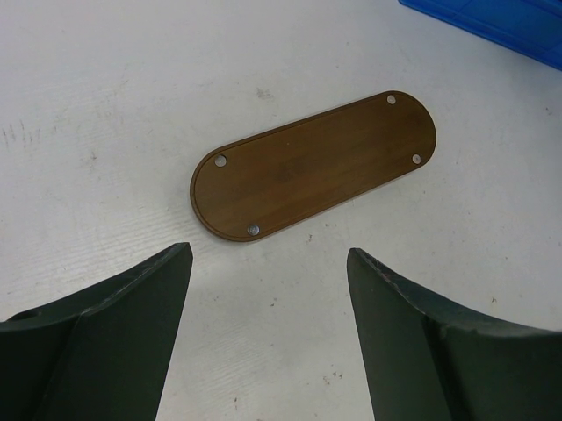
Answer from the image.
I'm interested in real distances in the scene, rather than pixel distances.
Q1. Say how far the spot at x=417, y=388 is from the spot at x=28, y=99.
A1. My estimate is 40.1 cm.

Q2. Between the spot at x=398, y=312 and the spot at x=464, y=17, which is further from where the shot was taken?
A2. It would be the spot at x=464, y=17.

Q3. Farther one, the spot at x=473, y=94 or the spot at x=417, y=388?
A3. That would be the spot at x=473, y=94.

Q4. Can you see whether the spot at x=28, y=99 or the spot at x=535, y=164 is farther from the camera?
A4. the spot at x=535, y=164

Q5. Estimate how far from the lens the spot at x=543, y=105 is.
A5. That's 52.4 cm.

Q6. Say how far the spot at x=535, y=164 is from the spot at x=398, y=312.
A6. Best guess: 54.8 cm.

